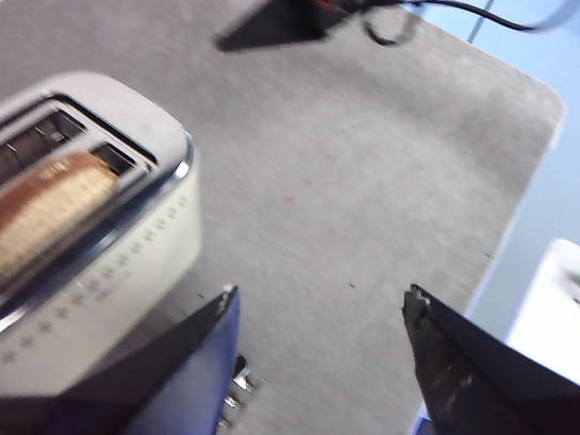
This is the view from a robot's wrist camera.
For the fingertips to be even with the toaster seen at (x=83, y=257), the arm must advance 0.184 m.
The side of the gripper that the toaster seen at (x=83, y=257) is on is the left.
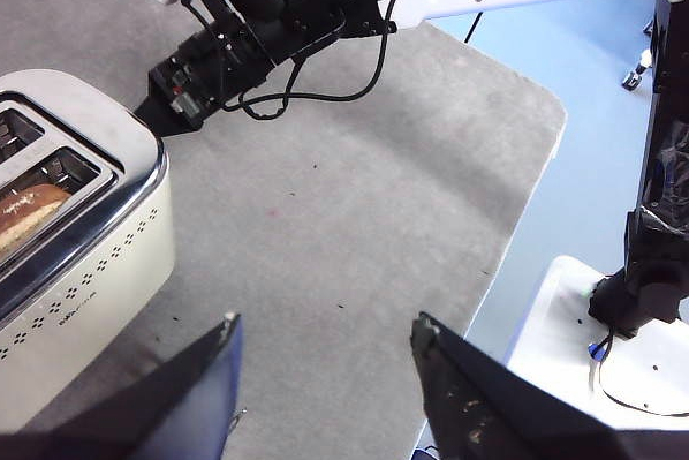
For the fingertips to be even with the toaster seen at (x=50, y=238), the arm must advance 0.194 m.
The side of the gripper that the toaster seen at (x=50, y=238) is on is the left.
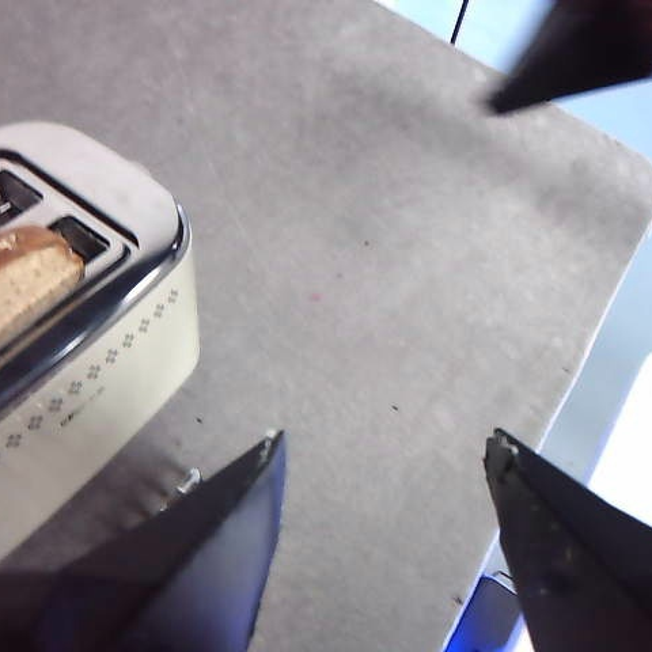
For the fingertips to be even with the toaster seen at (x=52, y=340), the arm must advance 0.190 m.
The side of the gripper that the toaster seen at (x=52, y=340) is on is the left.
